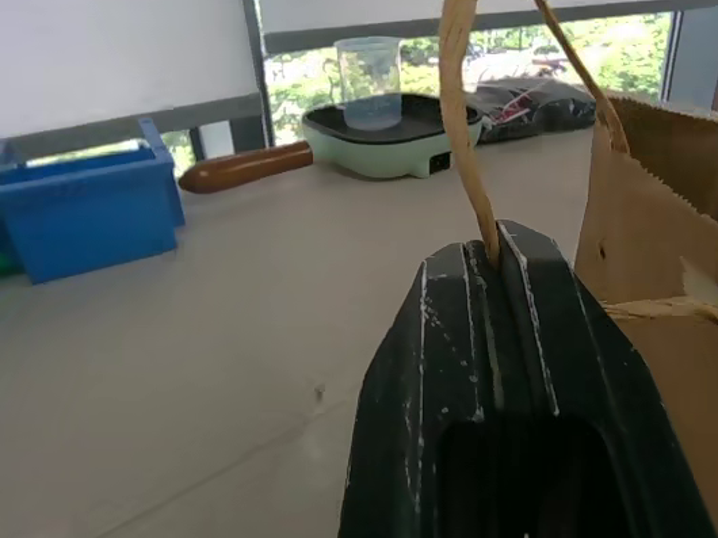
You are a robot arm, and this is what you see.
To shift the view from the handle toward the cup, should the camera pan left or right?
right
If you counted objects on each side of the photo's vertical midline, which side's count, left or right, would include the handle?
left
